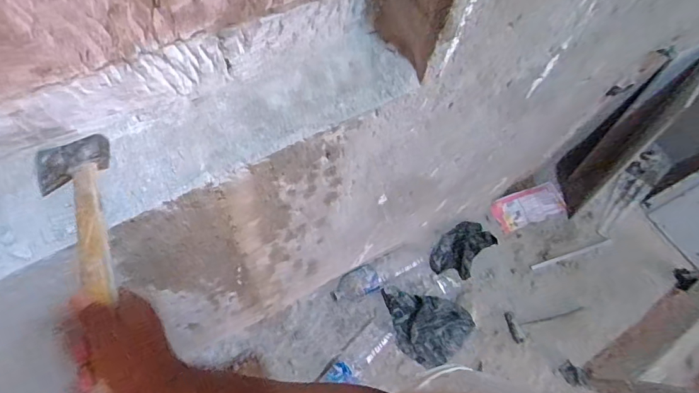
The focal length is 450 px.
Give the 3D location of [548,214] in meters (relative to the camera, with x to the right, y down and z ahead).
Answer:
(0.678, 0.064, 1.589)

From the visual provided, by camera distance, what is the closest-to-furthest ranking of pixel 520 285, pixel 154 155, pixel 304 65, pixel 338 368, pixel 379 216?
1. pixel 154 155
2. pixel 304 65
3. pixel 379 216
4. pixel 338 368
5. pixel 520 285

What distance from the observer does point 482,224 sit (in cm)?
152.2

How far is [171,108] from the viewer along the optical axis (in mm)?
510

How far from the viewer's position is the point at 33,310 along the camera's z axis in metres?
0.52

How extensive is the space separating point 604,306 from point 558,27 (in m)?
1.10

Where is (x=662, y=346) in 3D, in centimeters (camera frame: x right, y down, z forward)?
(90.1, 43.5, 135.4)

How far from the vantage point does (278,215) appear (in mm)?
701

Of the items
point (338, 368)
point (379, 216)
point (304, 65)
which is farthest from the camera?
point (338, 368)

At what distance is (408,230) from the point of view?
54.02 inches

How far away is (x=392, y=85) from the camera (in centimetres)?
57.0

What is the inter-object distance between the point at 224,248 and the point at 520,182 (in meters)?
1.12

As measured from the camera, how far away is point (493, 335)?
54.09 inches

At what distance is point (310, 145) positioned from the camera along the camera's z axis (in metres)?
0.56

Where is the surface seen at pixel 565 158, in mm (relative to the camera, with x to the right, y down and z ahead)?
(734, -131, 1602)

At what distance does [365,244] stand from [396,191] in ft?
1.04

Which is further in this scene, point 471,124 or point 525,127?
point 525,127

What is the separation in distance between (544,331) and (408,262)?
0.46m

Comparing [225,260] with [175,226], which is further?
[225,260]

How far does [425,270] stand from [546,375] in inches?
17.71

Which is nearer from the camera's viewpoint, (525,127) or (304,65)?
(304,65)

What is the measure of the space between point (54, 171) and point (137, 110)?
0.358 ft

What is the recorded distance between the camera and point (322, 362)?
1.28 m
